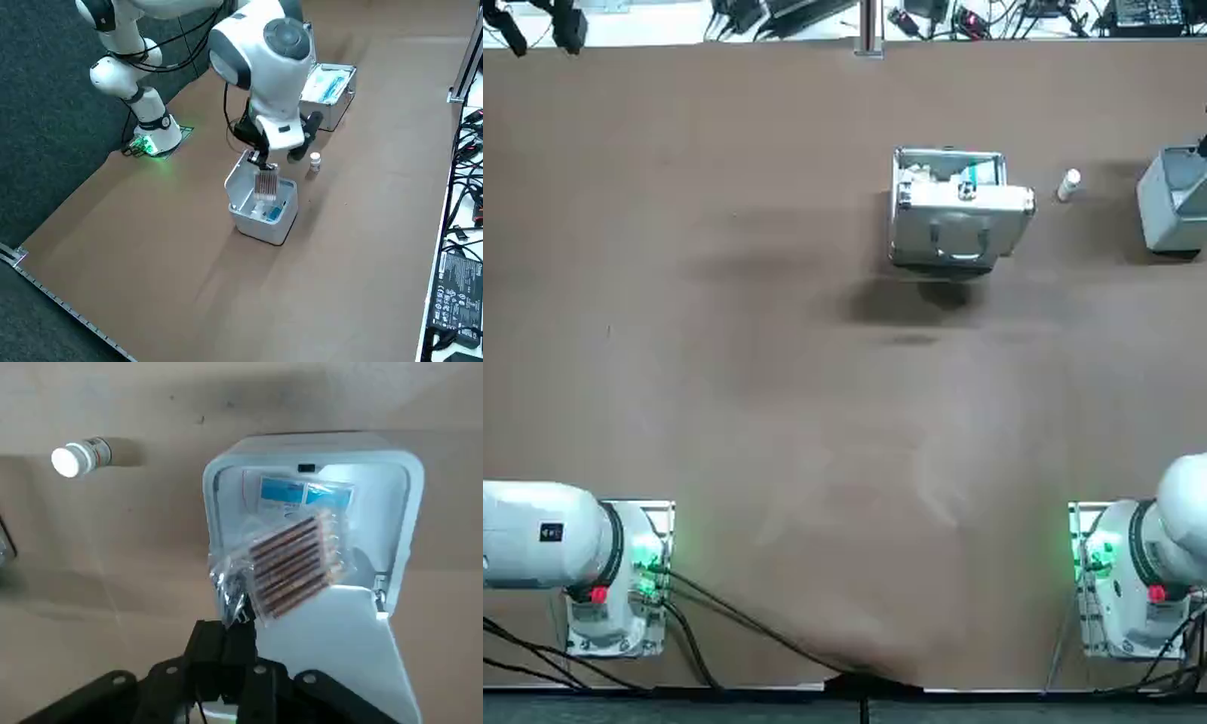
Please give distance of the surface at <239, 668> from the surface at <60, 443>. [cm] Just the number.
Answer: 36.5
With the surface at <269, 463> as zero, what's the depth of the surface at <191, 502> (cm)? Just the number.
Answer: 15.5
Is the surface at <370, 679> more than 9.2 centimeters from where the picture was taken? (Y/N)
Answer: Y.
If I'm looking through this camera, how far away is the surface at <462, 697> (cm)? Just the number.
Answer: 43.4
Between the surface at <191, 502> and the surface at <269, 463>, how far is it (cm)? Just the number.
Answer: 17.5
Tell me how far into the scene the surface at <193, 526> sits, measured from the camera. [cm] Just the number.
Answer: 37.2
